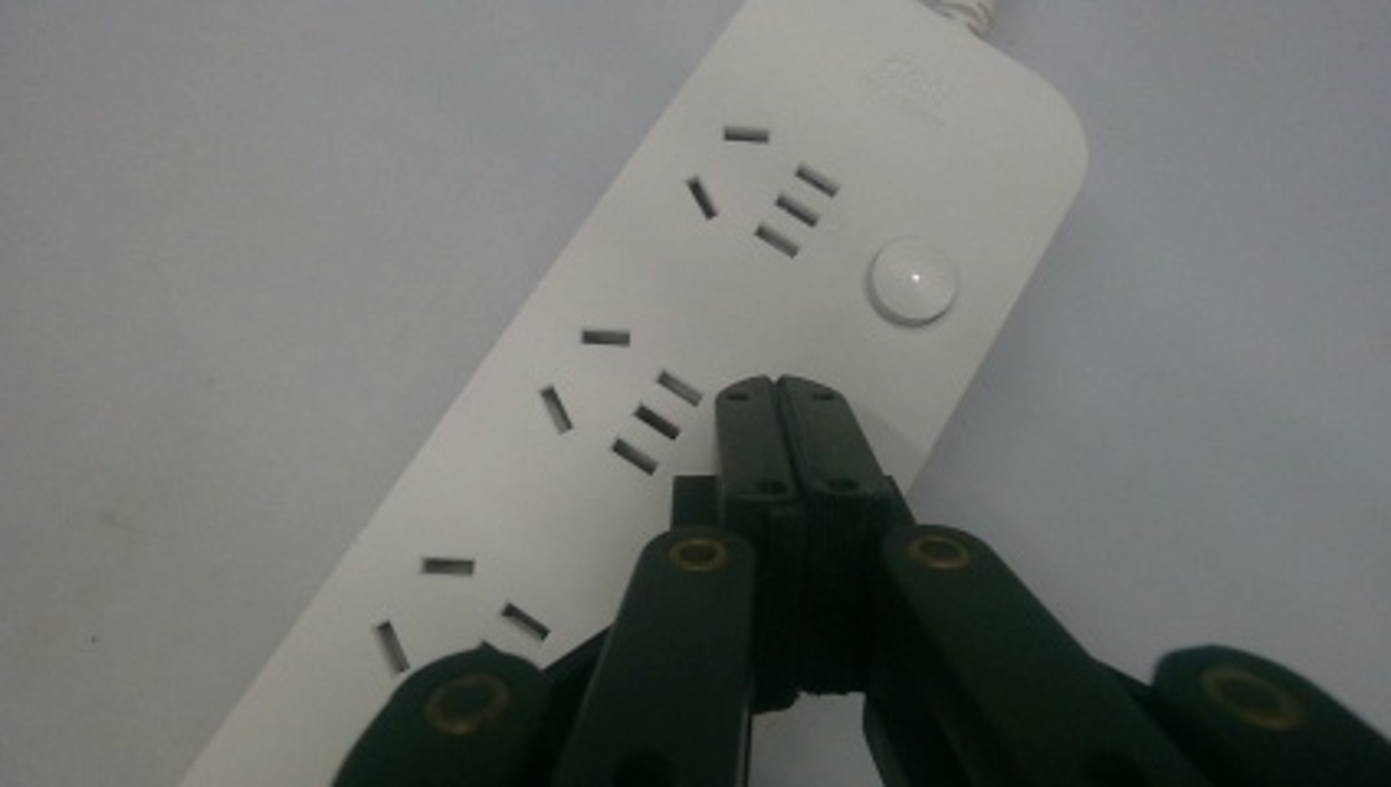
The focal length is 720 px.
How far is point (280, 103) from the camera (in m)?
0.15
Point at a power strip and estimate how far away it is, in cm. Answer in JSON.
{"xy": [815, 237], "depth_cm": 11.7}
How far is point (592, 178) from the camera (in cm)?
15.1
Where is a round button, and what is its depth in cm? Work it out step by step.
Position in the image: (913, 280)
Opposite edges: (871, 282), (959, 282)
Span in the image = 959 - 871 = 88 px
True span ≈ 1.4 cm
Depth = focal length * true span / span in the image = 720 * 1.4 / 88 = 11.5 cm
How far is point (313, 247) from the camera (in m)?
0.15
